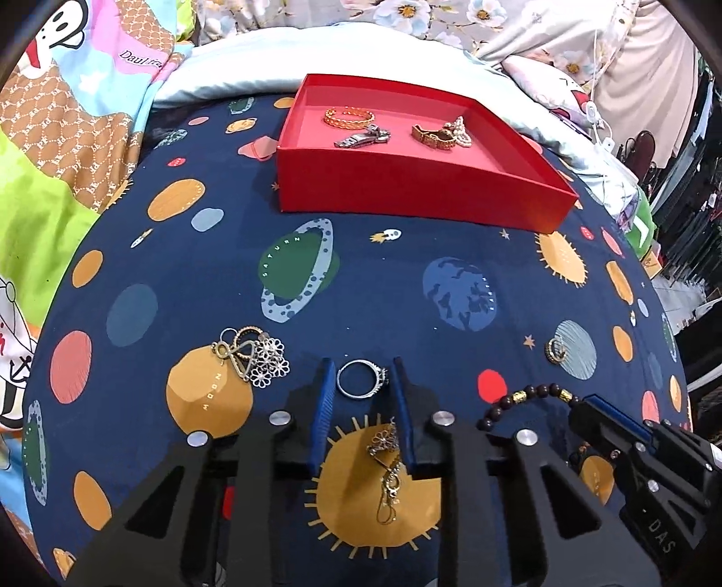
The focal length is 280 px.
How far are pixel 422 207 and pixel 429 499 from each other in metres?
0.177

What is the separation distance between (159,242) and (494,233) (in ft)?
0.830

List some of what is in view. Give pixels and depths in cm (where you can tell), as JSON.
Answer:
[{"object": "gold flower pendant", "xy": [385, 455], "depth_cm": 10.9}, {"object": "silver ring", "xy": [349, 391]}, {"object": "gold bangle", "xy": [347, 115]}, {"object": "red box", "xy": [405, 189], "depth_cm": 17.0}]

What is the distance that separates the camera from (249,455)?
0.197 feet

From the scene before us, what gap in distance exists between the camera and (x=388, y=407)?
0.122m

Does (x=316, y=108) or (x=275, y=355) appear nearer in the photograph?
(x=275, y=355)

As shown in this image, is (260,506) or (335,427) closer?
(260,506)

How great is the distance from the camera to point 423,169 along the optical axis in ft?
0.515

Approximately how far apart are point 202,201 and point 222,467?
7.42 inches

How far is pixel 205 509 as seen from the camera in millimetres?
45

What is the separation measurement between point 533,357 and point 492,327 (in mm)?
35

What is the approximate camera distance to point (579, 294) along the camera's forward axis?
0.184 m

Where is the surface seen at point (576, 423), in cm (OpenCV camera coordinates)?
(11.7, 7.1, 10.5)

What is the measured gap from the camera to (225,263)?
15.2 centimetres

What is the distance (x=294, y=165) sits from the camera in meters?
0.147

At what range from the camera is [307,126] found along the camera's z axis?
0.860ft

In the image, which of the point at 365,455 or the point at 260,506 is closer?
the point at 260,506

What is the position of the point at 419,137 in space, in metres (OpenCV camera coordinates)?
(0.066, -0.175, 0.273)
